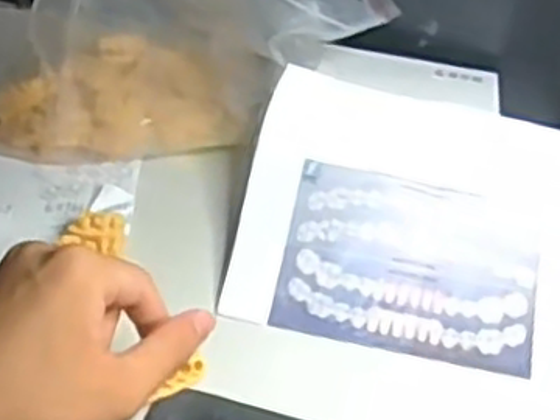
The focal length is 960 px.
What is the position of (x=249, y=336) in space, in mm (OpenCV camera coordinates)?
(-17, 69, 533)

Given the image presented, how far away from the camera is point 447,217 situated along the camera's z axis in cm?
57.5

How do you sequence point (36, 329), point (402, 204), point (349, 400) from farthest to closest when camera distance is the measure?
point (402, 204) → point (349, 400) → point (36, 329)

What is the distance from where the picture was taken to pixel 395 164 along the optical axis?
59.1 cm

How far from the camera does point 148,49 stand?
26.96 inches

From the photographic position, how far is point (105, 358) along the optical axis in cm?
38.9

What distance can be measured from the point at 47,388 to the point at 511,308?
28.5 centimetres

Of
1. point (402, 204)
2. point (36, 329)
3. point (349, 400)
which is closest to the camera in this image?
point (36, 329)

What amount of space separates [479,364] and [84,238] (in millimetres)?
233

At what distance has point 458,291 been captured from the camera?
55.5cm

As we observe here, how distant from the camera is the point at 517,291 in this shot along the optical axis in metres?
0.556

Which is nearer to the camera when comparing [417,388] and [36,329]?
[36,329]

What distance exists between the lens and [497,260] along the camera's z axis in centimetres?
56.8

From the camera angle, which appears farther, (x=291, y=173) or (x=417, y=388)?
(x=291, y=173)

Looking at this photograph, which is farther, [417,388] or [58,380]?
[417,388]

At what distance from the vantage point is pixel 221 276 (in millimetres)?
555

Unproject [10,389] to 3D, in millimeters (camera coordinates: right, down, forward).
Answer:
(-102, 67, 365)

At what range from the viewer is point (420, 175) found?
1.937 feet

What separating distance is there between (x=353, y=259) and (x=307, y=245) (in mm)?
28

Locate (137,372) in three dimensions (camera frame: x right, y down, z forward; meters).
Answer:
(-0.058, 0.066, 0.394)

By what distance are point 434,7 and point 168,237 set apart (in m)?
0.257

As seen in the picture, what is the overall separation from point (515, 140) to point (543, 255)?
8.0cm

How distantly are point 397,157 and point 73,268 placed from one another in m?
0.262
